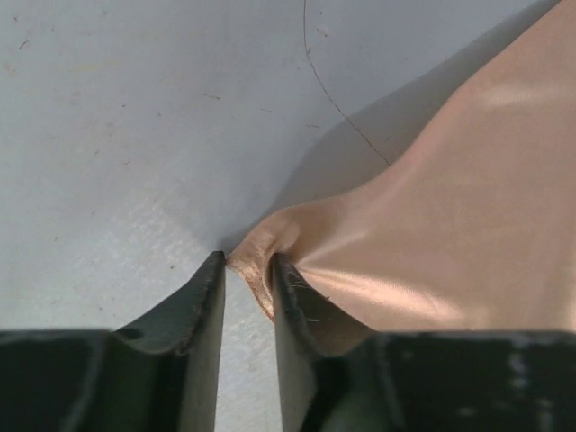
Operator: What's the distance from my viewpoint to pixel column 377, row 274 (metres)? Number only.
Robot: 0.149
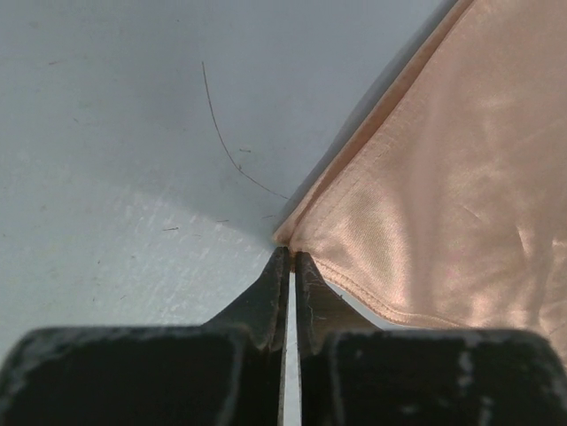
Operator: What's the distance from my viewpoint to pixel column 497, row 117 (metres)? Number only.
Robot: 0.140
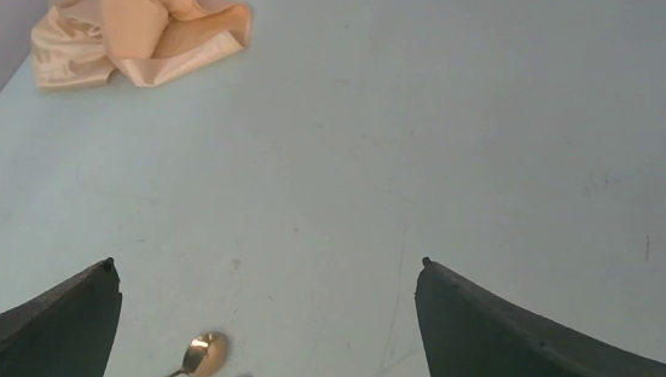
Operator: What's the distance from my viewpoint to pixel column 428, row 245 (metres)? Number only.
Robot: 0.510
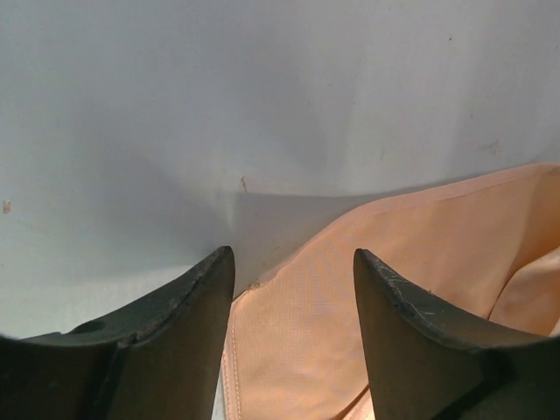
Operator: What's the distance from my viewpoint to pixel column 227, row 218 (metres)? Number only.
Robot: 0.145
